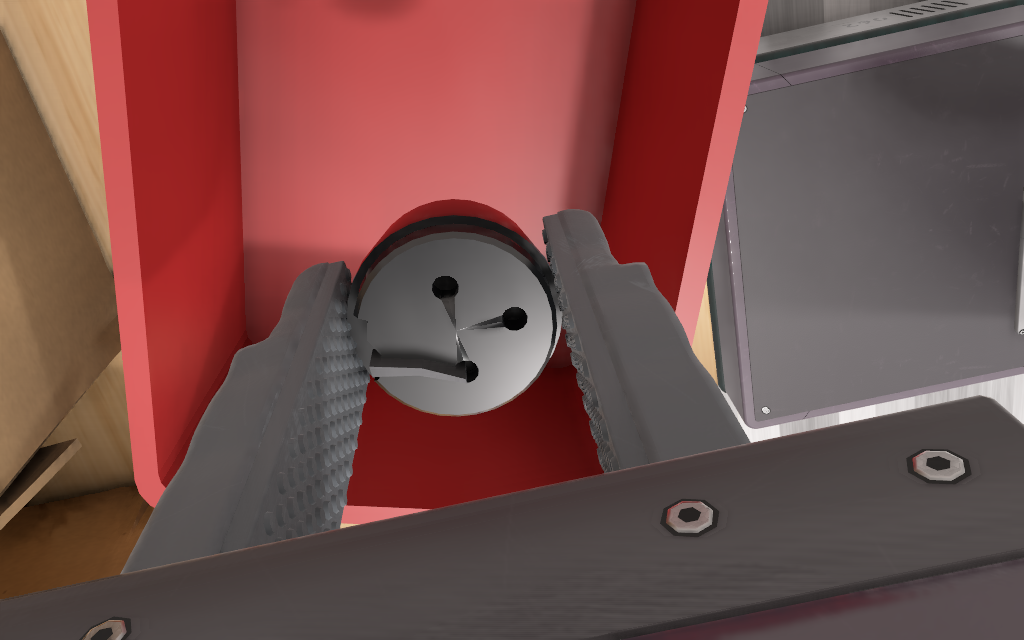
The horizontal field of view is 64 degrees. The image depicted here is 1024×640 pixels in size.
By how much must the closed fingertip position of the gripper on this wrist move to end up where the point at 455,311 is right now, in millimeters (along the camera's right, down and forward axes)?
(2, 6, -22)

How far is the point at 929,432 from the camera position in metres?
0.072

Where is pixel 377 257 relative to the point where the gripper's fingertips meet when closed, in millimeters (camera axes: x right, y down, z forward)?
(-14, -5, -21)

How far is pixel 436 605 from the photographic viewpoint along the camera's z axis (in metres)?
0.065

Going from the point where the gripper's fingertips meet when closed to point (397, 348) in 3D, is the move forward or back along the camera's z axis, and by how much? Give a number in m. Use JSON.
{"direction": "back", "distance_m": 0.019}

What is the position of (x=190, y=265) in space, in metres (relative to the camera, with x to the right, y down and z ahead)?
(-0.093, -0.016, 0.239)

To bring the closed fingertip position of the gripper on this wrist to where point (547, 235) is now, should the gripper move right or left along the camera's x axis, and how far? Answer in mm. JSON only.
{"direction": "right", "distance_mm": 20}

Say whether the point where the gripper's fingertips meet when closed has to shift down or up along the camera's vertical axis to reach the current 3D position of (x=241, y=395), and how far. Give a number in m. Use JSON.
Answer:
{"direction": "down", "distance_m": 0.019}

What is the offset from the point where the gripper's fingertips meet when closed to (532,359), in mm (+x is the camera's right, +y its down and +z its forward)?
(17, 16, -16)

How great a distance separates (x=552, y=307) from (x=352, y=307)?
1.60 inches

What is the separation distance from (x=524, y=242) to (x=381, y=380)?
4.1cm

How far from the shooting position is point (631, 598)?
2.43 inches

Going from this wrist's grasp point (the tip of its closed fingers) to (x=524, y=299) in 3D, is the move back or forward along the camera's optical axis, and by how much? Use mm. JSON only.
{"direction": "back", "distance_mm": 22}

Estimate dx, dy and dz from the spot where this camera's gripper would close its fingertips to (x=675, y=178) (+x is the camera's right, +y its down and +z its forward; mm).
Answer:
(57, -31, 38)

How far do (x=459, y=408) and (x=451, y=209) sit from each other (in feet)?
0.136

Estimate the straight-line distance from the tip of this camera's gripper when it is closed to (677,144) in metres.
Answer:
0.079

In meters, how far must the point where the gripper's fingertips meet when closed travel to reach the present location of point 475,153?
0.108

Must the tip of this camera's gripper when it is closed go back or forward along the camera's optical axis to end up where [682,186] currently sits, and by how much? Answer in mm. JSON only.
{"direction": "forward", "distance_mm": 33}

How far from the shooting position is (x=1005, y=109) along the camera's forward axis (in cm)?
80.1

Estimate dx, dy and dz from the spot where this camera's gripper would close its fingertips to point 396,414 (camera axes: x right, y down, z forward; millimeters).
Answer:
(-27, 40, 95)
